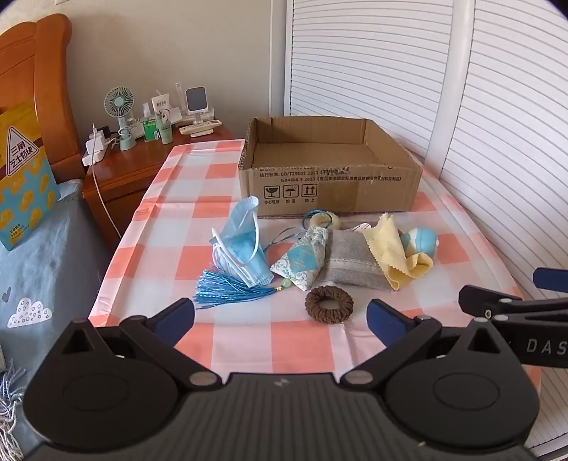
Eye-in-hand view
### distance from camera to the yellow cloth at pixel (394, 251) in millimetres? Just the number.
262

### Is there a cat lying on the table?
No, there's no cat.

### Which is farther from the spot the photo was taken from, the brown scrunchie at pixel (329, 305) or the wooden nightstand at pixel (141, 159)?
wooden nightstand

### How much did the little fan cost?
The photo can't tell.

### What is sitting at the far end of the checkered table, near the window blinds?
It is an open, empty-looking brown cardboard box.

